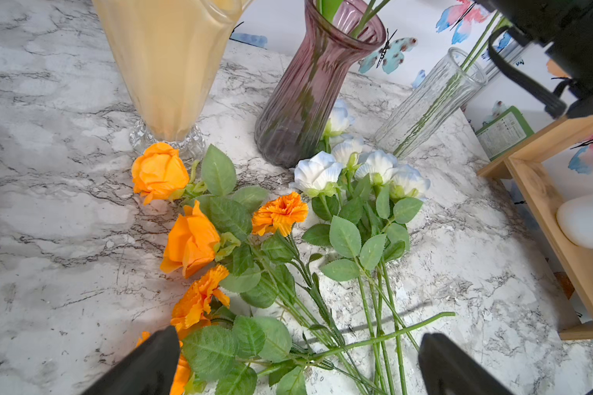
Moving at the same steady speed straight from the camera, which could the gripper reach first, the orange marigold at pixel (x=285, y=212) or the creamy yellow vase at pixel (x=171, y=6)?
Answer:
the creamy yellow vase
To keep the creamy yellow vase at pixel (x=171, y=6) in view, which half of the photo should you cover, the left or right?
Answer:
right
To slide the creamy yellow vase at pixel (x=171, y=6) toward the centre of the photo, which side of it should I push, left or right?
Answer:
left
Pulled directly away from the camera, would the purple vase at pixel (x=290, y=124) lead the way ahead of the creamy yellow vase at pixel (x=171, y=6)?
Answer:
yes
